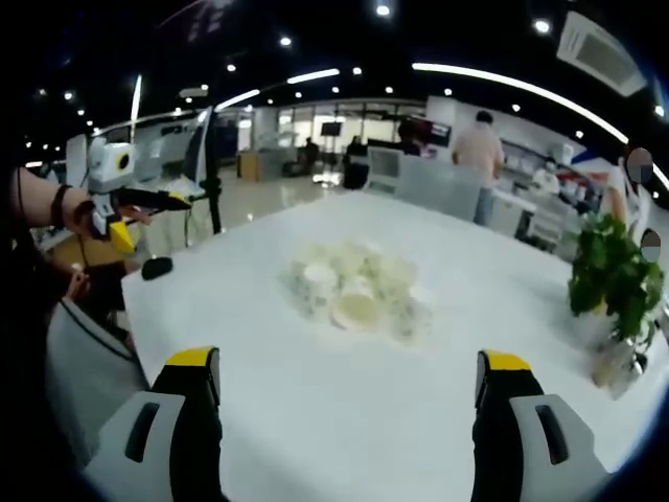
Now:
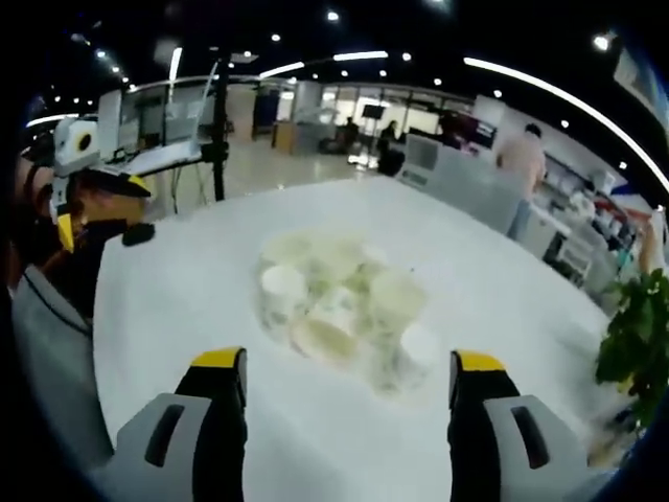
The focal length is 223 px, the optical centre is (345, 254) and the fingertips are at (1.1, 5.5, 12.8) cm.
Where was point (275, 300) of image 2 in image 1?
[317, 287]
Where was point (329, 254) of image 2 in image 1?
[343, 253]
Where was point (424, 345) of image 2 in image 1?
[426, 295]
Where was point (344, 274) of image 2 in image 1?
[356, 267]
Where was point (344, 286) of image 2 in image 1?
[358, 274]
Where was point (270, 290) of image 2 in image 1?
[312, 279]
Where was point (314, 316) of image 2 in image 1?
[347, 293]
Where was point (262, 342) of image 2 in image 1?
[305, 326]
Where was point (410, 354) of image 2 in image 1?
[418, 299]
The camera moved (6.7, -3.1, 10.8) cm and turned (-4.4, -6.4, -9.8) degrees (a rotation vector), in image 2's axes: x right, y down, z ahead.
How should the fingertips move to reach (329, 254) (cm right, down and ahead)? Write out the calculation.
Same point in image 1: (343, 253)
Lens distortion: small
Corrected for the turn = (343, 253) rotated by (4.4, 6.4, 9.8) degrees = (370, 238)
Shift in x = 370 - 329 = 41 px
Pixels from centre = 370 - 345 = 25 px
Depth = (focal length * move right - pixels from centre * move ahead) / shift = (223 * 6.7 - 25 * 10.8) / 41 = (1494.1 - 270) / 41 = 1224.1 / 41 = 29.9 cm
Right of the camera = (x - centre x) * depth / focal length = (329 - 345) * 29.9 / 223 = -2.1 cm
Down from the camera = (y - centre y) * depth / focal length = (254 - 254) * 29.9 / 223 = 0.0 cm
Offset = (right, down, depth) - fingertips = (-2.1, 0.0, 29.9) - (1.1, 5.5, 12.8) = (-3.2, -5.5, 17.1) cm
Is that point where the fingertips would close? no
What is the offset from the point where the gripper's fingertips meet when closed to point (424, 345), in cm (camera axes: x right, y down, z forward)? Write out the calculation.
Same point in image 1: (426, 295)
Lens distortion: too large to triangulate
Estimated depth ~ 19.6 cm
Right of the camera ~ 7.7 cm
Down from the camera ~ 8.9 cm
Offset = (right, down, depth) - fingertips = (7.7, 8.9, 19.6) - (1.1, 5.5, 12.8) = (6.6, 3.4, 6.8) cm
Is that point where the fingertips would close? no
